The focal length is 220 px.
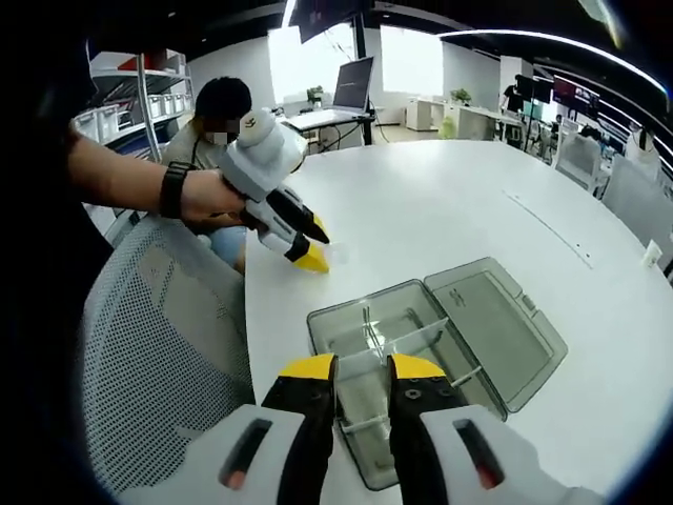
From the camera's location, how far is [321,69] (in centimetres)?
308.8

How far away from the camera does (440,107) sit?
11.591ft

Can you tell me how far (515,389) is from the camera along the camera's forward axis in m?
0.139

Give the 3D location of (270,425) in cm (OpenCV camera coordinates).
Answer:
(-2.7, 5.4, 5.2)

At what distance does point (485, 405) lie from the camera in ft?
0.434

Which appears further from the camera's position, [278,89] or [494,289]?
[278,89]

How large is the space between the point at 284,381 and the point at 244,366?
0.190 metres

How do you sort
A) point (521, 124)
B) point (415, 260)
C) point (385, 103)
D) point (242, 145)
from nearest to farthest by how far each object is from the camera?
point (242, 145) < point (415, 260) < point (521, 124) < point (385, 103)

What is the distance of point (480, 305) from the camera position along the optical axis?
216mm

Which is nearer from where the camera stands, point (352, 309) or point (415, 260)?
point (352, 309)

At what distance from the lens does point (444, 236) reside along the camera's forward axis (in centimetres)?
33.5

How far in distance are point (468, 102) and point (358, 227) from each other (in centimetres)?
472.5

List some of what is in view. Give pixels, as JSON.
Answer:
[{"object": "clear divider", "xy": [405, 339]}, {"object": "mesh chair", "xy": [158, 326]}]

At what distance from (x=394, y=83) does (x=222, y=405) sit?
5.305m

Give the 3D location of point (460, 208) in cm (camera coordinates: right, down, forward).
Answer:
(20.6, -9.3, 39.3)

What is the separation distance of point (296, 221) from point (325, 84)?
446.3 centimetres

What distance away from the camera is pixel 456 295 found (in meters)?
0.223

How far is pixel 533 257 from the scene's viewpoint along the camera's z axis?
28.4 cm
